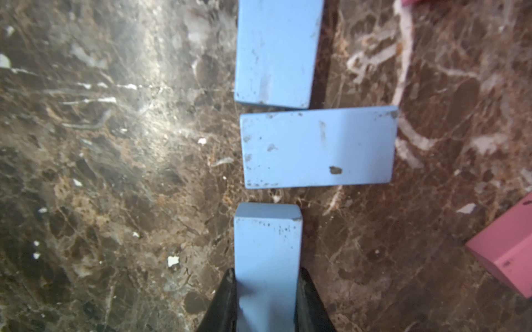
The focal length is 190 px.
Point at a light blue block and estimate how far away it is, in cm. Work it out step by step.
Position in the image: (279, 25)
Endpoints: (236, 50), (316, 54)
Span in pixels = sqrt((316 - 236)^2 + (54 - 50)^2) = 80 px
Physical span: about 2.8 cm
Distance from the camera = focal length * physical span / span in pixels = 190 * 2.8 / 80 = 6.7 cm
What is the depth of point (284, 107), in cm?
7.3
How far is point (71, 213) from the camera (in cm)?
9.8
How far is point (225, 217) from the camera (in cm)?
9.8
